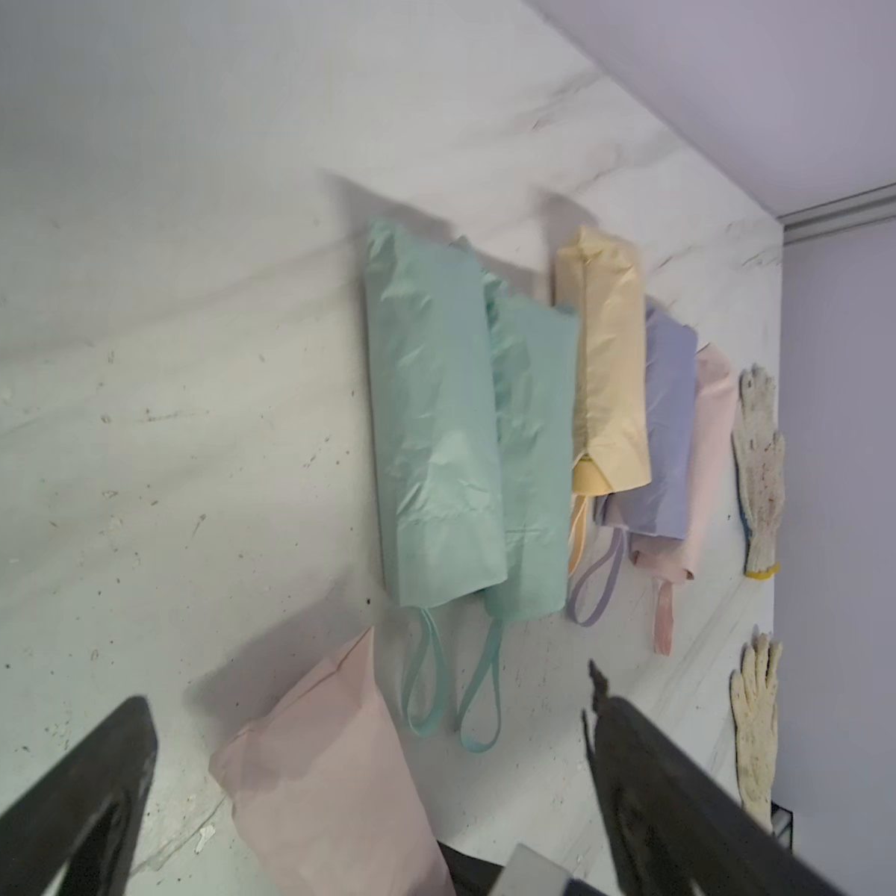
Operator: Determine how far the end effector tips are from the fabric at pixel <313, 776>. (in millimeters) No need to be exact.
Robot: 129 mm
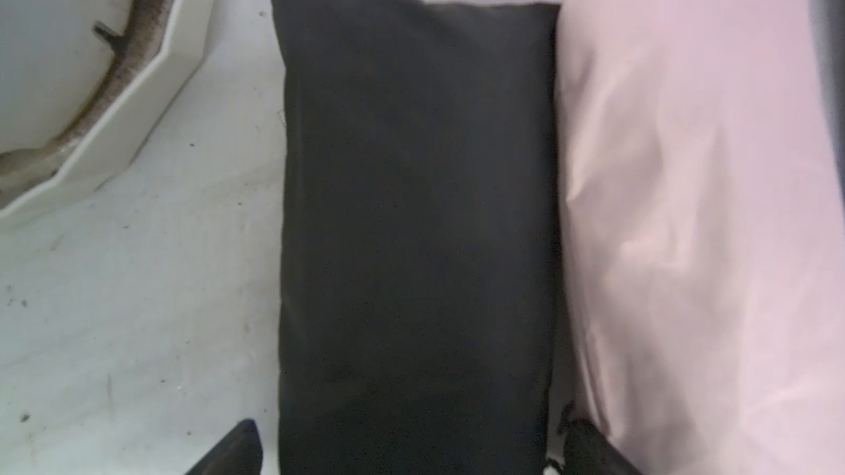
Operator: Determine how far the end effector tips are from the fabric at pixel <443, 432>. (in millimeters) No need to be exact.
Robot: 17 mm
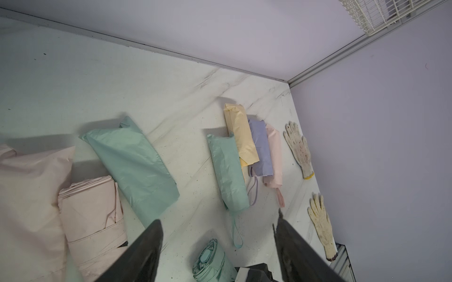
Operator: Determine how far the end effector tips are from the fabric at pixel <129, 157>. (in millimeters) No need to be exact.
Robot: 255 mm
